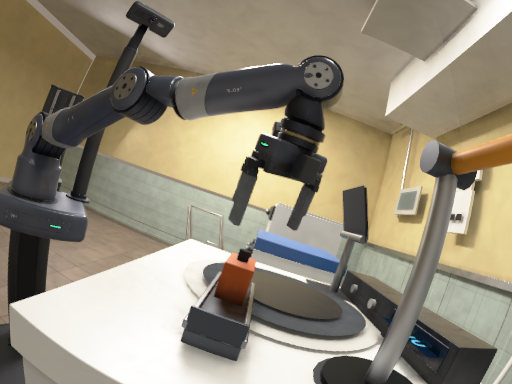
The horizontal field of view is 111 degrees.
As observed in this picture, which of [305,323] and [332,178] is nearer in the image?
[305,323]

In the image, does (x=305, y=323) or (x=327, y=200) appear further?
(x=327, y=200)

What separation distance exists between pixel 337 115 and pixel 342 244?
2273mm

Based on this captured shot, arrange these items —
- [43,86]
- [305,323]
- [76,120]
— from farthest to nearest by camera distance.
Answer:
1. [43,86]
2. [76,120]
3. [305,323]

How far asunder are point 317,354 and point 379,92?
372.6 cm

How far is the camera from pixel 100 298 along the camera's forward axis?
0.950ft

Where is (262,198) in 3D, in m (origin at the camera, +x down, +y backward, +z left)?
(0.108, -4.384, -0.108)

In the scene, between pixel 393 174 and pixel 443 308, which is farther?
pixel 393 174

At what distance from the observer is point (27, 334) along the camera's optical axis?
0.169 metres

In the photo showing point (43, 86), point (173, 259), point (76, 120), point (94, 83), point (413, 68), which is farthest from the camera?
point (94, 83)

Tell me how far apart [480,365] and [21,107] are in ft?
20.564

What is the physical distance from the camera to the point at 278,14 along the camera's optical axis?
243.5 centimetres

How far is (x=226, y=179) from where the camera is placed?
4.424m

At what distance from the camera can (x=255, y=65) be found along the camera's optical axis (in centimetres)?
375.4

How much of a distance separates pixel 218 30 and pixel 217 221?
116.90 inches

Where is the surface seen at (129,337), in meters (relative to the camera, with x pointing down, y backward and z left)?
(0.161, -0.238, 0.140)

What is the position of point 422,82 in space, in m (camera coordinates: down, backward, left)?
(-1.030, -1.994, -1.567)

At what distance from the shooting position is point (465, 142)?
2.184m

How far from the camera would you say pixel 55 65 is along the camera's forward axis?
4003 mm

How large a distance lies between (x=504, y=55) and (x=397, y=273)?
8.794 ft

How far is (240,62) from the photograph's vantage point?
3790 mm

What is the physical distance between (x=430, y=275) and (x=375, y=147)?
465.7 cm

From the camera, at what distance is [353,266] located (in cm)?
425.3
